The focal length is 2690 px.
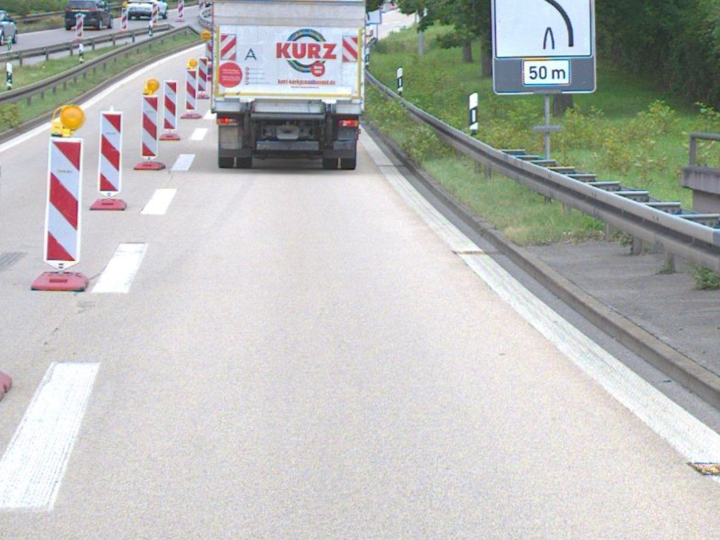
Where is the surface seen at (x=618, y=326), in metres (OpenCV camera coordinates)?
(1.92, 0.42, 20.01)

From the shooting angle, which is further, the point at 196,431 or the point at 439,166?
the point at 439,166

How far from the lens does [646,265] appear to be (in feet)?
79.5

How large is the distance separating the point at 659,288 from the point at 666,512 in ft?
36.6

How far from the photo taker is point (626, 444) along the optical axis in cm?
1336

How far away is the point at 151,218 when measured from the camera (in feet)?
110

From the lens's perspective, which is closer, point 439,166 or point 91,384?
point 91,384

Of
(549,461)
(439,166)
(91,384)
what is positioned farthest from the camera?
(439,166)

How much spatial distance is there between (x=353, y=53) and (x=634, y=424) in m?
30.3

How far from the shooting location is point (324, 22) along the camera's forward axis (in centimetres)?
4406

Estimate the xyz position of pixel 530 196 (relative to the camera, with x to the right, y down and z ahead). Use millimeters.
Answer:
(2182, -921, 34321)

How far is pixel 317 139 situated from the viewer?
4485cm

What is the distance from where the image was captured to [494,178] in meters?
39.3

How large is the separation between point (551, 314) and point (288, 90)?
23.1 metres

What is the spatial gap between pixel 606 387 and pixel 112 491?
5.22 meters

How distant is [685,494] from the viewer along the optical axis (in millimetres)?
11547

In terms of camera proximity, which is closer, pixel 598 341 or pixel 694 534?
pixel 694 534

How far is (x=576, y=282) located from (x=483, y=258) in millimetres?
4069

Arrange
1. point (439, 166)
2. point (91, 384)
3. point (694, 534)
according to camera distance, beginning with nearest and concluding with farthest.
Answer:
point (694, 534)
point (91, 384)
point (439, 166)

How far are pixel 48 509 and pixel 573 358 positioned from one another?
23.9ft

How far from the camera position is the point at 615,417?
14.4m

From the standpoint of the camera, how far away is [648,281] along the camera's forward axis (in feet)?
74.0

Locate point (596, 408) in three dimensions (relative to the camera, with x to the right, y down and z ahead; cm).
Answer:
(130, 76, 1484)
